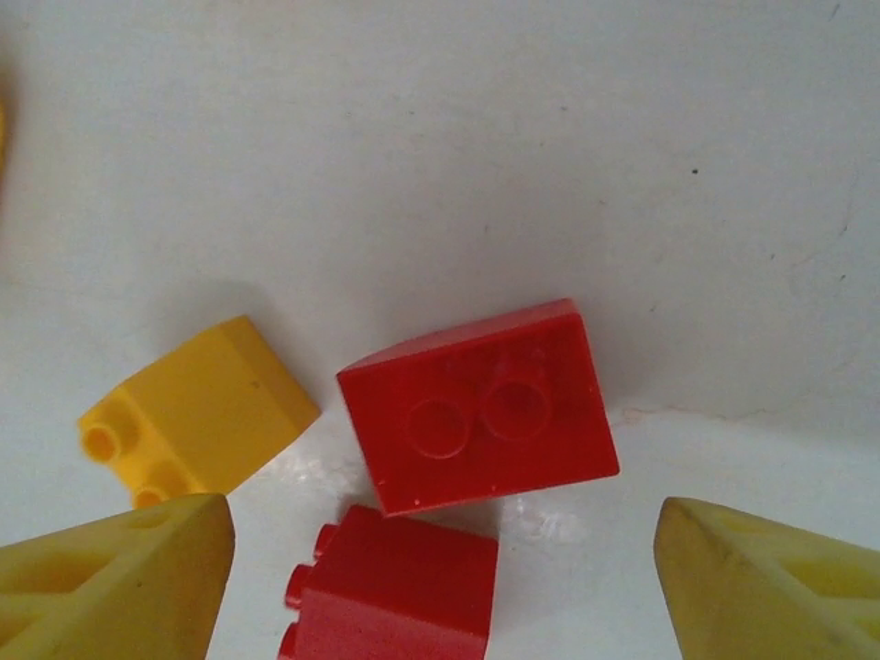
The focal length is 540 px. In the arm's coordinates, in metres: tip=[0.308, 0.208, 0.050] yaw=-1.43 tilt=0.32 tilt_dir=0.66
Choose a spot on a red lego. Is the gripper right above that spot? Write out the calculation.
Red lego: at (484, 409)
Spot straight below the gripper: (455, 488)
Error right in the image ≈ 0.005 m
Error up in the image ≈ 0.017 m
Image right, in the arm's axes = (cos(yaw), sin(yaw)) = (cos(-1.43), sin(-1.43)) = (0.140, -0.990)
Image up, in the arm's axes = (-sin(yaw), cos(yaw)) = (0.990, 0.140)
Move = error right · image right + error up · image up = 0.005 · (0.140, -0.990) + 0.017 · (0.990, 0.140) = (0.018, -0.003) m
Target = tip + move = (0.308, 0.208) + (0.018, -0.003) = (0.326, 0.205) m
Length of the move = √(0.018² + (-0.003)²) = 0.018 m
Lined up (within 0.02 m)? 0.018 < 0.02, so yes
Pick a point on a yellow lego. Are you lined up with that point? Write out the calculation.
Yellow lego: at (206, 415)
Spot straight below the gripper: (455, 488)
Error right in the image ≈ -0.053 m
Error up in the image ≈ 0.012 m
Image right, in the arm's axes = (cos(yaw), sin(yaw)) = (cos(-1.43), sin(-1.43)) = (0.140, -0.990)
Image up, in the arm's axes = (-sin(yaw), cos(yaw)) = (0.990, 0.140)
Move = error right · image right + error up · image up = -0.053 · (0.140, -0.990) + 0.012 · (0.990, 0.140) = (0.004, 0.054) m
Target = tip + move = (0.308, 0.208) + (0.004, 0.054) = (0.312, 0.262) m
Length of the move = √(0.004² + 0.054²) = 0.054 m
Lined up (within 0.02 m)? 0.054 ≥ 0.02, so no
